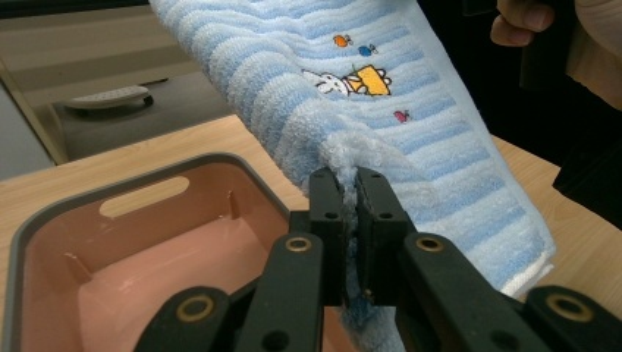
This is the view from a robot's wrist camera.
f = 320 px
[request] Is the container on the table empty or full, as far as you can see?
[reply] The part of the container in view looks empty.
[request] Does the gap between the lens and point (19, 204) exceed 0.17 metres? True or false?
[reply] True
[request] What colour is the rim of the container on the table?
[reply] Grey
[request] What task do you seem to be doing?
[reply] I seem to be moving a striped towel with my gripper, perhaps to put it in the pink bin.
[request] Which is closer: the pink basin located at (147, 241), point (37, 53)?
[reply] The pink basin located at (147, 241)
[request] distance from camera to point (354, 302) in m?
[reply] About 0.093 metres
